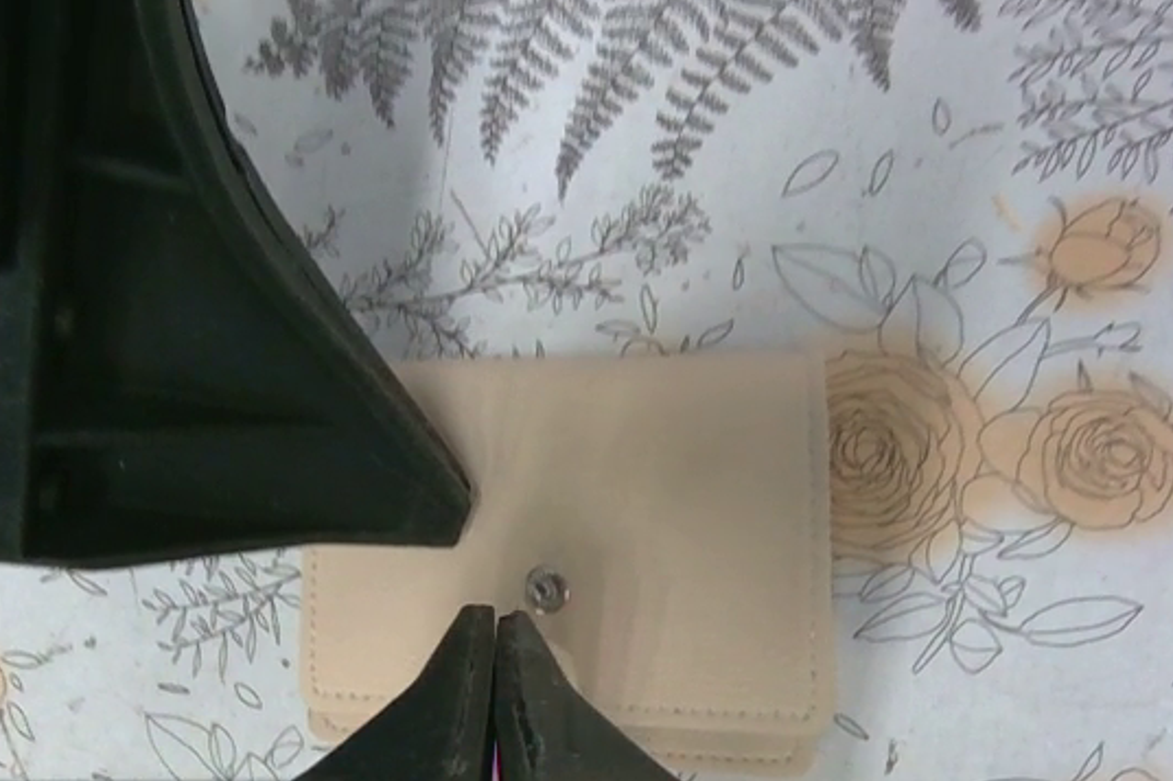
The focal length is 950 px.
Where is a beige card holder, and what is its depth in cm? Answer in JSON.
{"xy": [644, 462], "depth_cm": 18.1}
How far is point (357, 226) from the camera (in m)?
0.21
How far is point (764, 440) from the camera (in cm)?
18.0
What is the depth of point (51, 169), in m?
0.11
